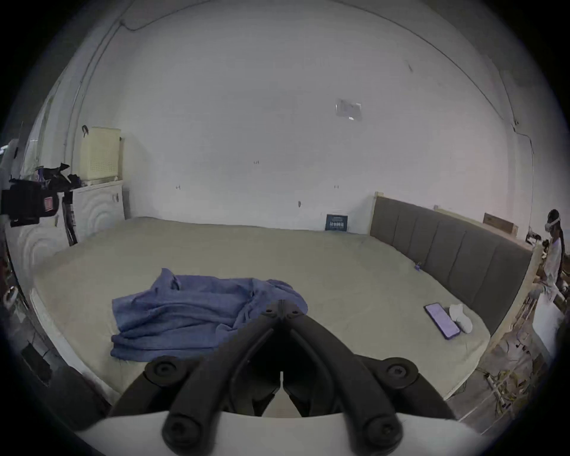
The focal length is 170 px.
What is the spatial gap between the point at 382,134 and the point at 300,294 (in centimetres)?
136.3

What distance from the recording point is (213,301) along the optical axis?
384 mm

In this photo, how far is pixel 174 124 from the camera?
1005 mm

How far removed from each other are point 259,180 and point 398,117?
1.33 meters

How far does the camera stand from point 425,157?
1141 millimetres

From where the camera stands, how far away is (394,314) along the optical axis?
0.40m

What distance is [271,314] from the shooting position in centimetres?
8.7

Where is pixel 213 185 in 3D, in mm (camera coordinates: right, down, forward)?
(-542, -318, 1173)

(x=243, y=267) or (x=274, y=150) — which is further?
(x=274, y=150)

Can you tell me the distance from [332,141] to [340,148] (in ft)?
0.26

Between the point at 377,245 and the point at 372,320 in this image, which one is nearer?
the point at 372,320

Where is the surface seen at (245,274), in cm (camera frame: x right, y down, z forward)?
(-14.6, 17.0, 59.4)

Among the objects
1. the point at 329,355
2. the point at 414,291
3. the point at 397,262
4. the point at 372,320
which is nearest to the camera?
the point at 329,355

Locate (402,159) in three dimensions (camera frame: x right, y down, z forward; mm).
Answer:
(1012, -594, 1153)

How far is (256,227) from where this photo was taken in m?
1.23

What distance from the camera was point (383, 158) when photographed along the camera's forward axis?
1.15 meters

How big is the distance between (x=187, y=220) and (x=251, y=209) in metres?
0.55

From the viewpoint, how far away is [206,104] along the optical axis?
980 millimetres

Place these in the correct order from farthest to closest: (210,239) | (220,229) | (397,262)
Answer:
(220,229) → (210,239) → (397,262)

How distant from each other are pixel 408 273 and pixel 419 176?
45.47 inches

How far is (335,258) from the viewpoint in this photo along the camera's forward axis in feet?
2.56

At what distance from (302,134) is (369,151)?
0.55 meters

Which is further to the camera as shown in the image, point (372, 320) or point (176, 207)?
point (176, 207)
